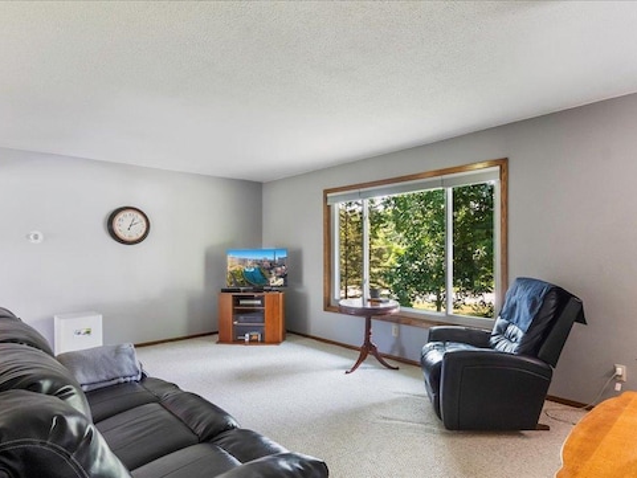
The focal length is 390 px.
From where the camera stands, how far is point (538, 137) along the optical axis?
3.08 m

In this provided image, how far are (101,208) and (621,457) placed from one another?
17.2 ft

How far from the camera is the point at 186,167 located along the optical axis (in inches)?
206

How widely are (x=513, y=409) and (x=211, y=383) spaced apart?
256cm

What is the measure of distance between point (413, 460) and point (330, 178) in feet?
11.6

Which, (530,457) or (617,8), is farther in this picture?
(530,457)

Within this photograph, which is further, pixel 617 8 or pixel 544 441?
pixel 544 441

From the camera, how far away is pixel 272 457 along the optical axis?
122 centimetres

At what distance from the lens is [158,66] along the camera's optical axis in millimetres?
2363

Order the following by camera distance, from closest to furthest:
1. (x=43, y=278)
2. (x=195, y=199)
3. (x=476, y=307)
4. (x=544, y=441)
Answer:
(x=544, y=441)
(x=476, y=307)
(x=43, y=278)
(x=195, y=199)

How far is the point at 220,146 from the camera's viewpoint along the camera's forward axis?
4118 mm

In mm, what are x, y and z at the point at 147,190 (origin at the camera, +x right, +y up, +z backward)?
(-2180, 632, -5225)

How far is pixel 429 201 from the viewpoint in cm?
408

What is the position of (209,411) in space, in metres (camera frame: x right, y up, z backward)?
(-0.50, -0.80, -1.87)

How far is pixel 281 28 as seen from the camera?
1.91m

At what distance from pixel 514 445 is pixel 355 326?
2.50 metres

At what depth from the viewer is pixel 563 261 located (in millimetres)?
2929

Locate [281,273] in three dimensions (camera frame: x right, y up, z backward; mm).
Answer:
(-492, -469, -5399)

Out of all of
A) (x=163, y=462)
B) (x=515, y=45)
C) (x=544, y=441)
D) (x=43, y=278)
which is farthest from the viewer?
(x=43, y=278)

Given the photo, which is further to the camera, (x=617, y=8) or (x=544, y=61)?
(x=544, y=61)

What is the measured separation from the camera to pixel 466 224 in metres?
3.73

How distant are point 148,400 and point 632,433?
2.20 meters

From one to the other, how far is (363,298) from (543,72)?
282 cm
